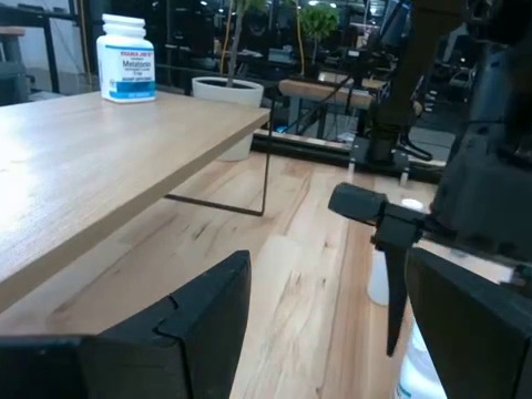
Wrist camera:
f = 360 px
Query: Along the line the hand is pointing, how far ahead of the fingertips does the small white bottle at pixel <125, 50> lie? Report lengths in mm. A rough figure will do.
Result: around 292 millimetres
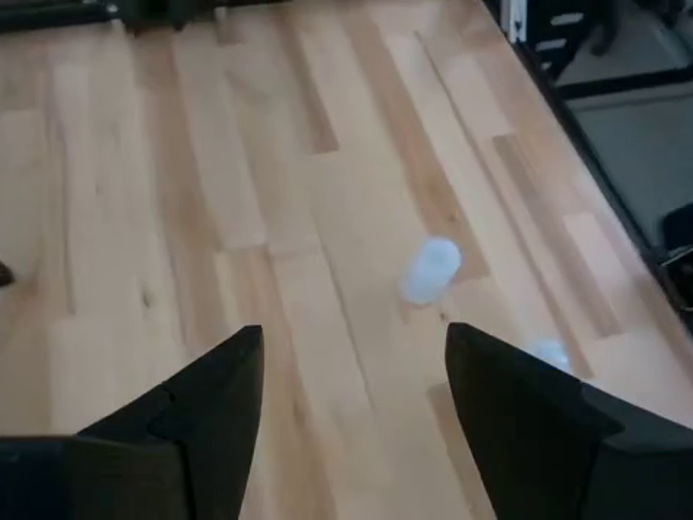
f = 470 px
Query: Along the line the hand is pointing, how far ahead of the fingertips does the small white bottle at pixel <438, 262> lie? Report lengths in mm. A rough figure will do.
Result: around 213 millimetres
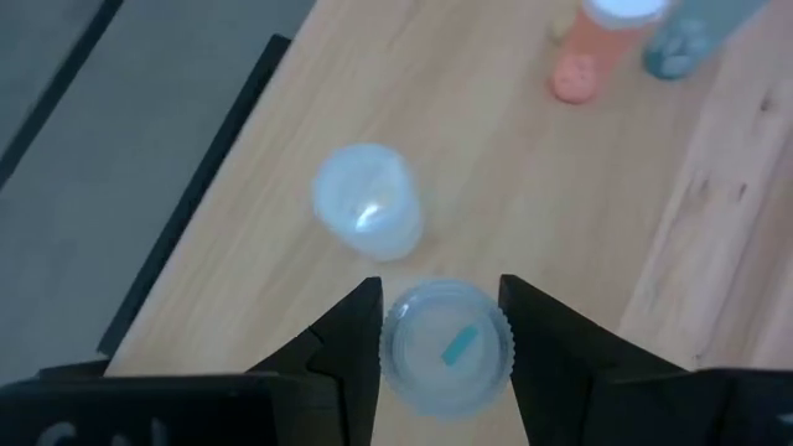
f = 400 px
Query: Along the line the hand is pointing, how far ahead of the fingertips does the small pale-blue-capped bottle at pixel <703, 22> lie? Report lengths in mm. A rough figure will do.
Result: around 83 millimetres
